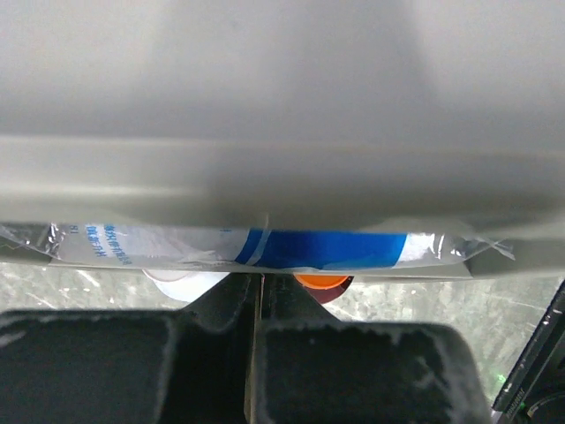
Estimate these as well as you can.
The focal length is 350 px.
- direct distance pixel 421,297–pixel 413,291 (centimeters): 1.0
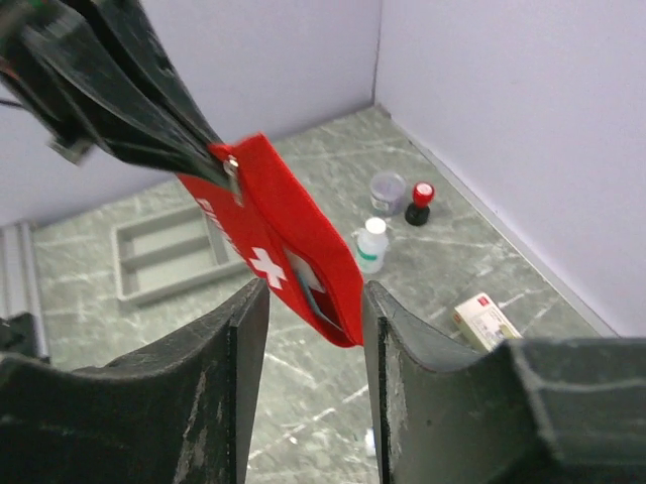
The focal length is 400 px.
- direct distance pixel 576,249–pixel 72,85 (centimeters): 63.9
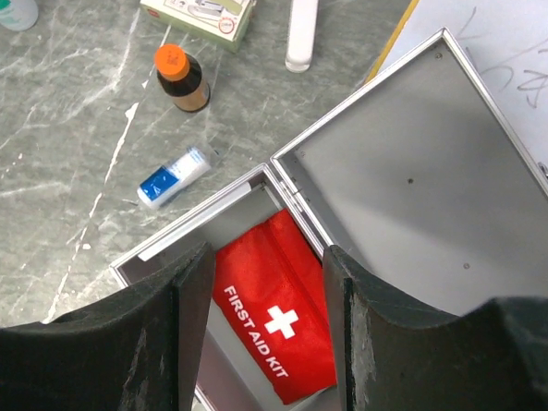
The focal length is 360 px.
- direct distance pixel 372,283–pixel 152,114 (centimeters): 38.9
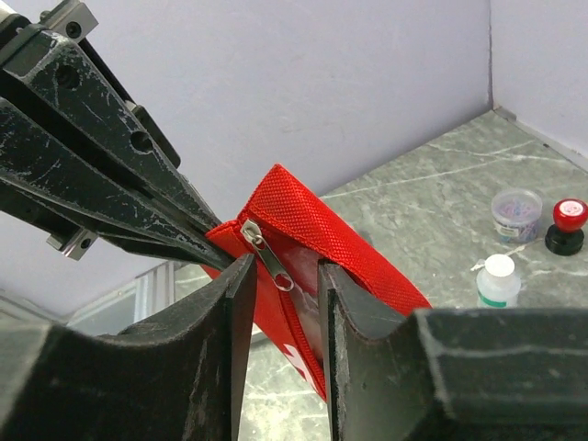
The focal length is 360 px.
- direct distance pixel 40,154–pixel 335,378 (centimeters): 12.0
